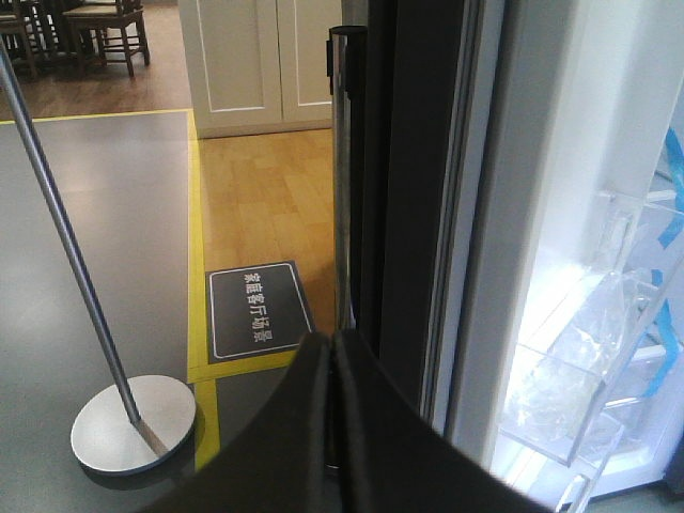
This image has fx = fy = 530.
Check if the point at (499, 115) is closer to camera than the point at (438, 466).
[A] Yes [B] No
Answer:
[B] No
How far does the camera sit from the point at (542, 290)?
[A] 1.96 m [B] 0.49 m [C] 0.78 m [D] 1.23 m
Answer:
[B] 0.49 m
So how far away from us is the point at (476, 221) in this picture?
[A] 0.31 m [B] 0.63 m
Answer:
[A] 0.31 m
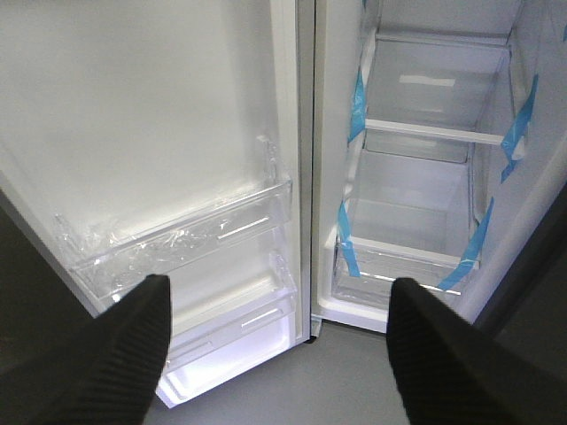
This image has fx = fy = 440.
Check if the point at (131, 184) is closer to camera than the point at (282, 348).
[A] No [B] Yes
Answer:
[B] Yes
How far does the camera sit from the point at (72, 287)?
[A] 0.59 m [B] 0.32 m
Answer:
[A] 0.59 m
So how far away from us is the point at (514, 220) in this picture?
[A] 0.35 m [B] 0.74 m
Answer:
[B] 0.74 m
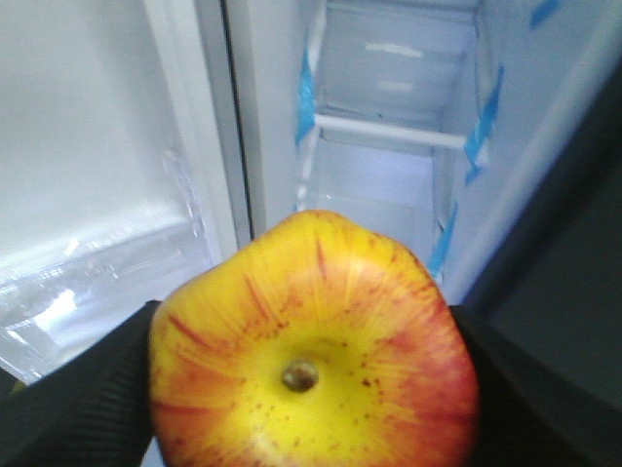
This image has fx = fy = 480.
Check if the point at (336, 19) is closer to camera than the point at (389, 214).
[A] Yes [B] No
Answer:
[A] Yes
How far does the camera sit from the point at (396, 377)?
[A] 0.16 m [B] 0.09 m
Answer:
[B] 0.09 m
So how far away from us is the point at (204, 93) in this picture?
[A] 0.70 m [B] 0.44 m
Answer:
[B] 0.44 m
